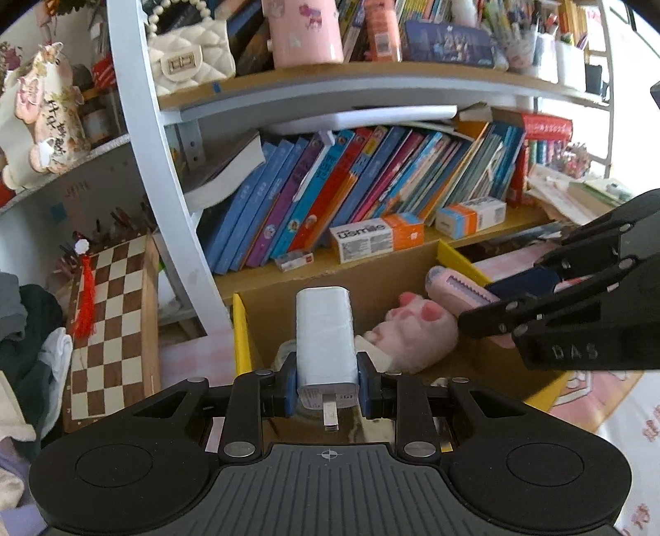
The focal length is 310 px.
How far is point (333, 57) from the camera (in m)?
0.288
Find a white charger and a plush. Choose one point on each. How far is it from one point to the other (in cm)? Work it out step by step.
White charger: at (326, 360), depth ≈ 12.3 cm
Plush: at (418, 332), depth ≈ 29.2 cm
Gap in the image plane ≈ 8.9 cm
Depth gap = 29.2 - 12.3 = 16.9 cm
Distance = sqrt(gap in the image plane^2 + depth gap^2) = sqrt(8.9^2 + 16.9^2) = 19.1 cm
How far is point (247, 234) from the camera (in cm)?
46.5
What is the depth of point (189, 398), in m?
0.080
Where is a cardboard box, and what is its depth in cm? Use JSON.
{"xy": [365, 239], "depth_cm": 45.9}
